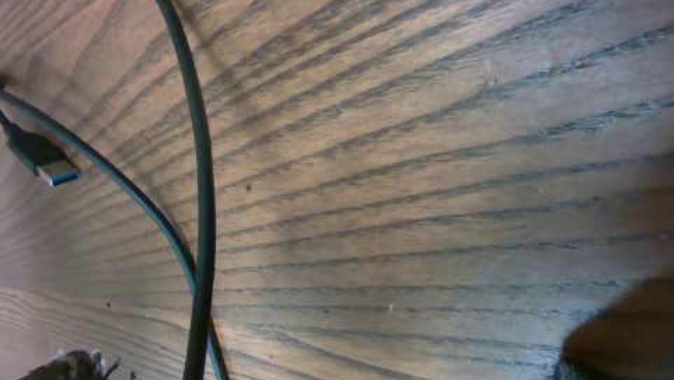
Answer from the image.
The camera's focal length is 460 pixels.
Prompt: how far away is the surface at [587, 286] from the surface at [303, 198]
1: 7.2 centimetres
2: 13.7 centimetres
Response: 1

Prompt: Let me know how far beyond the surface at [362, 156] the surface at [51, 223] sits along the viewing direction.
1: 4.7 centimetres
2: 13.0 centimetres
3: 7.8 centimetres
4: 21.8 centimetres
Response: 2

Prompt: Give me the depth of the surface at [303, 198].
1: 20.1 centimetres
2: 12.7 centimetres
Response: 2

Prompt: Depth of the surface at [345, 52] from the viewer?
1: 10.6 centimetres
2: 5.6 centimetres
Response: 1

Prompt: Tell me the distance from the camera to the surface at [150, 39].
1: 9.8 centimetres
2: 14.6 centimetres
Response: 2

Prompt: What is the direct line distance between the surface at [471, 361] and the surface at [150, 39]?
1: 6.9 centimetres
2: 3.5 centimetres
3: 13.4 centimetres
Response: 3

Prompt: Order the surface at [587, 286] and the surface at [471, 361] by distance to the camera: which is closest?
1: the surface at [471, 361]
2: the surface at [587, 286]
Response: 2

